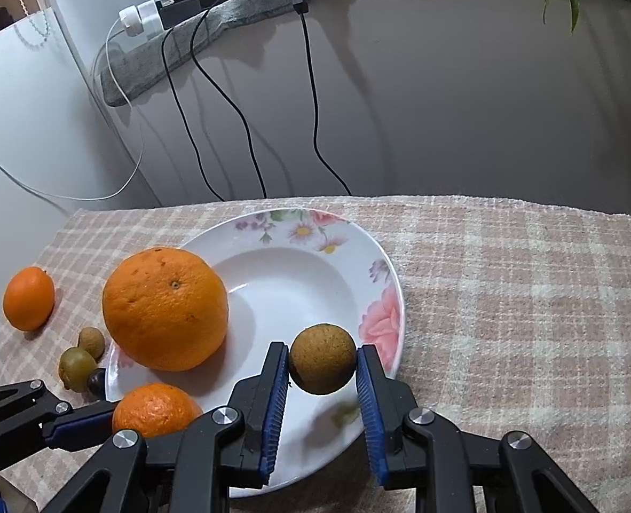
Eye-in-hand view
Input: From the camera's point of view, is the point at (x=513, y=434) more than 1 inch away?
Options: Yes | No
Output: Yes
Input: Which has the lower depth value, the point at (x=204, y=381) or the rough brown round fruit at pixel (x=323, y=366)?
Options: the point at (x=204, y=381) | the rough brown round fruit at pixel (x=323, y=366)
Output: the rough brown round fruit at pixel (x=323, y=366)
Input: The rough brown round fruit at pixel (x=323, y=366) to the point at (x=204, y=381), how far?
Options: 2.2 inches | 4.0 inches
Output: 4.0 inches
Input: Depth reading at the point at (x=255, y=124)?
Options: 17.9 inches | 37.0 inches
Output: 17.9 inches
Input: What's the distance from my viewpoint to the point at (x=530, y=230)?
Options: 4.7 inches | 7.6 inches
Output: 7.6 inches
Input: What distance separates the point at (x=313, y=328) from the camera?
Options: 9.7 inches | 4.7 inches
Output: 4.7 inches
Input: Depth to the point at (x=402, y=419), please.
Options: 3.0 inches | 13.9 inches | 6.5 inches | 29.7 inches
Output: 3.0 inches
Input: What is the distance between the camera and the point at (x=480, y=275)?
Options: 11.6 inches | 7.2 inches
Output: 7.2 inches
